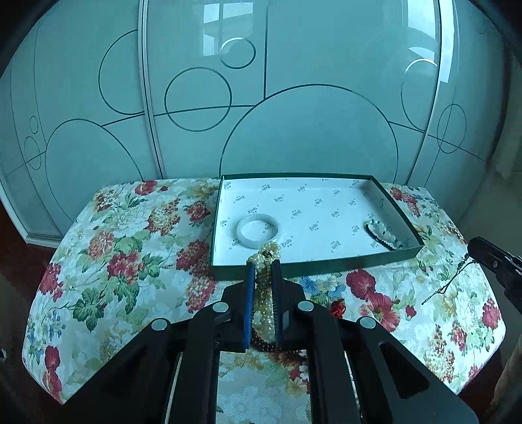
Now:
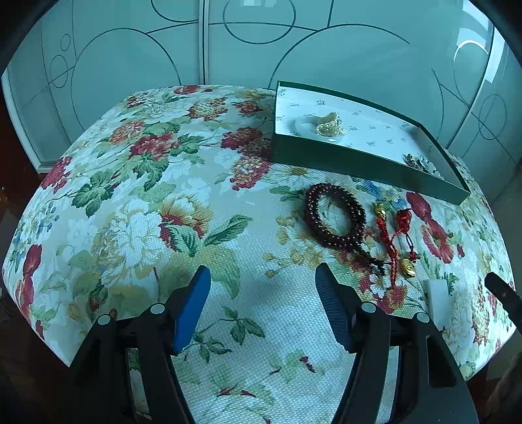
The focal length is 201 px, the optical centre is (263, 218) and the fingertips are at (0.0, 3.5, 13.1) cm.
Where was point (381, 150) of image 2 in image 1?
[323, 233]
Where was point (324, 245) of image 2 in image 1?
[260, 350]
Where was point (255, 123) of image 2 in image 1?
[203, 233]
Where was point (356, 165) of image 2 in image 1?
[288, 272]
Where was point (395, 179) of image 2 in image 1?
[334, 267]
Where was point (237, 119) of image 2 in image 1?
[188, 230]
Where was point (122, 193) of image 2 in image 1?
[110, 314]
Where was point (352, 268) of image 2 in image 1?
[283, 364]
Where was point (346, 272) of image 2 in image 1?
[278, 368]
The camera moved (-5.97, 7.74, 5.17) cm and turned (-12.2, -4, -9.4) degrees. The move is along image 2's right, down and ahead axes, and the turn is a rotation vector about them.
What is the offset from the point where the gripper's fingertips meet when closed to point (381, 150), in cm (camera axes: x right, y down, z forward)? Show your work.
Match in image 1: (323, 233)
Lens distortion: too large to triangulate
Depth ≈ 25.7 cm
Right of the camera ≈ 18.2 cm
Down from the camera ≈ -10.5 cm
Offset = (right, down, depth) - fingertips = (18.2, -10.5, 25.7) - (0.0, 3.5, 13.1) = (18.2, -14.0, 12.6) cm
Between the fingers? no
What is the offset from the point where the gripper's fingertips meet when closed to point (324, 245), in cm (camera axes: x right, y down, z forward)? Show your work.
Match in image 1: (260, 350)
Lens distortion: too large to triangulate
Depth ≈ 15.7 cm
Right of the camera ≈ 5.0 cm
Down from the camera ≈ 2.2 cm
Offset = (right, down, depth) - fingertips = (5.0, 2.2, 15.7) - (0.0, 3.5, 13.1) = (5.0, -1.3, 2.6) cm
Between the fingers? no
